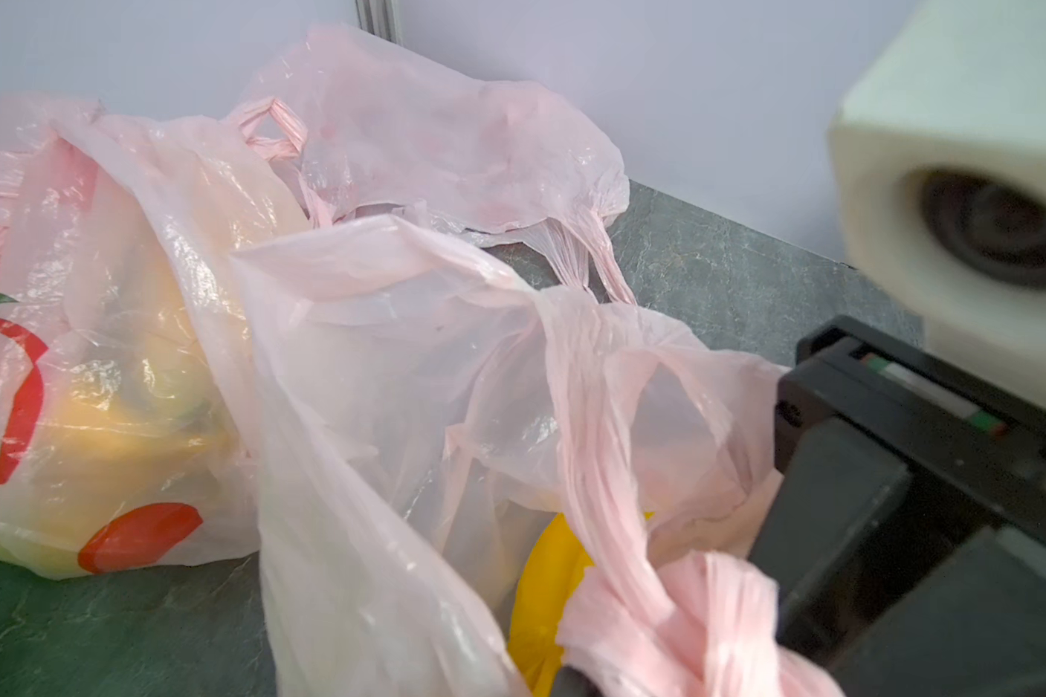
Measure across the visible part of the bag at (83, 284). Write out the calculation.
Actual span ≈ 22.1 cm
Edge pixels: (79, 573), (87, 104)
Span in pixels = √((87 - 79)² + (573 - 104)²) = 469 px
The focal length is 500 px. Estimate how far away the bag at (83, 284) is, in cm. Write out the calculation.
Distance = focal length × actual span / span in pixels = 500 × 22.1 / 469 = 23.6 cm
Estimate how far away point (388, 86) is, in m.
0.56
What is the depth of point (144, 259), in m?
0.23
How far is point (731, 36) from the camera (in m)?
0.49
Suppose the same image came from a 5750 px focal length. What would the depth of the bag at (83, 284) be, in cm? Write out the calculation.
Distance = focal length × actual span / span in pixels = 5750 × 22.1 / 469 = 270.9 cm
